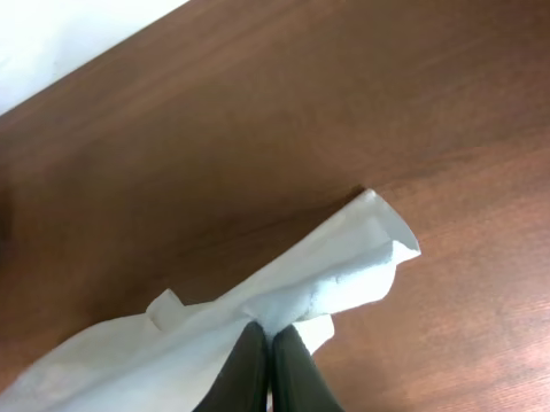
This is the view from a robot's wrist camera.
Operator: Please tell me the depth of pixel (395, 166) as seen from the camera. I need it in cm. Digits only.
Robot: 48.4
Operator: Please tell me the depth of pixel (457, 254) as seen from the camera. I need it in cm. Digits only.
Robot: 44.9
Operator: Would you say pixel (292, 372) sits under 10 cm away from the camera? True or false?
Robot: True.
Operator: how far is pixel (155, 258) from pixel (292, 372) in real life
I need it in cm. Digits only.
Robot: 53.8
